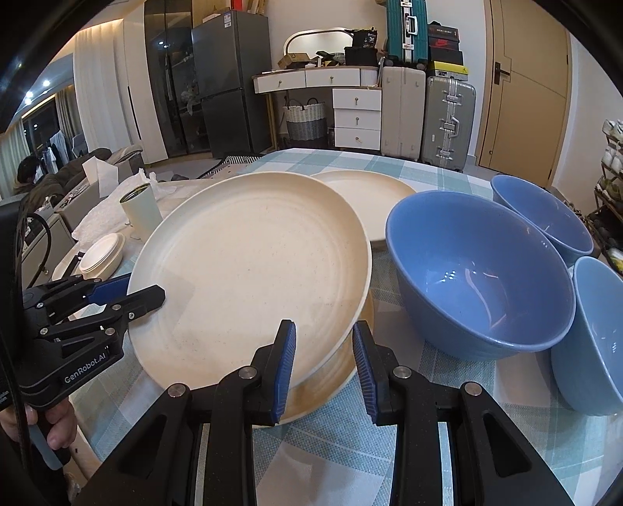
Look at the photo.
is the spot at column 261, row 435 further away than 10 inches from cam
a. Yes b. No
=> b.
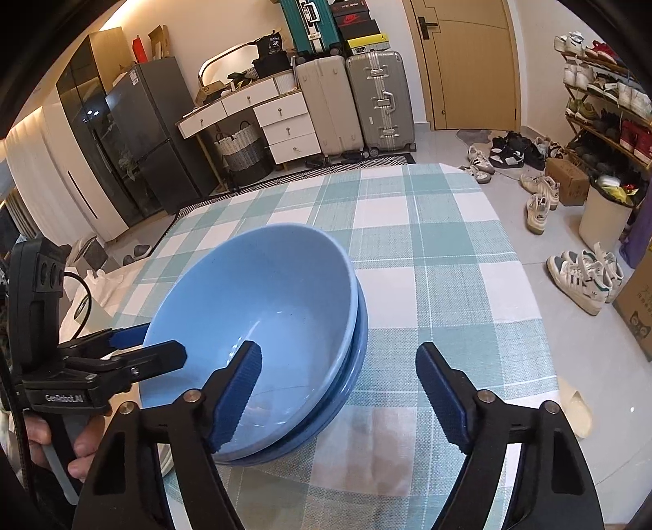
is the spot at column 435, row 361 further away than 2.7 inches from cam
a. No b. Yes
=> b.
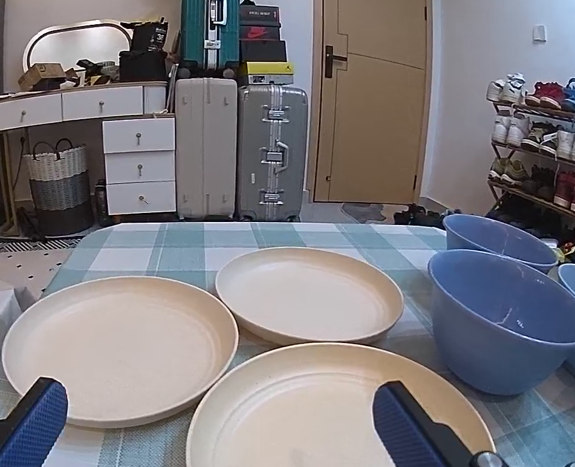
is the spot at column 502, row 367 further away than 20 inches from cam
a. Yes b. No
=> b.
